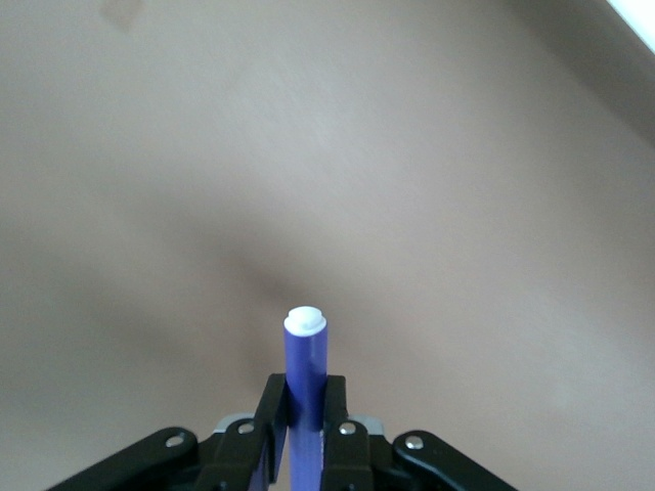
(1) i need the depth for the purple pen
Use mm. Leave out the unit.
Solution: 146
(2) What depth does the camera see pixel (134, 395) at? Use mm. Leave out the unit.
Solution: 365
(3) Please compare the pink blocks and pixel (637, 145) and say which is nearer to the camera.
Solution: not visible
